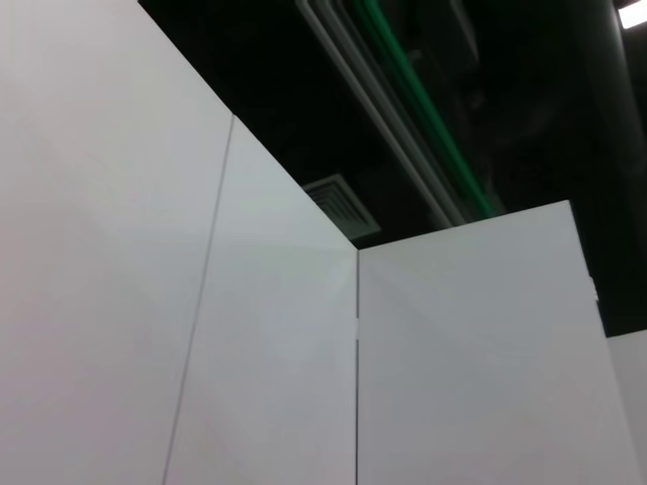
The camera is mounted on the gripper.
1. For this photo, is pixel column 460, row 461 or pixel column 501, row 98 closer to the camera?
pixel column 460, row 461
2. What's the spatial distance between pixel column 558, row 379 and pixel column 573, row 65, in inches? Roughly is fine. Digits only.
104
3. How far from the camera would you say pixel column 53, row 194 is, in inches? Roughly is fine. Digits only.
24
4. For this image, determine the depth of pixel column 15, row 88. In inches, please. Roughly is fine. Digits only.
24
5. What's the z-distance of pixel column 445, row 21 from the camera, in inches? Roughly is fine. Digits only.
113
6. Compare the depth of pixel column 573, row 65 and pixel column 558, row 379; which is closer to the camera?
pixel column 558, row 379
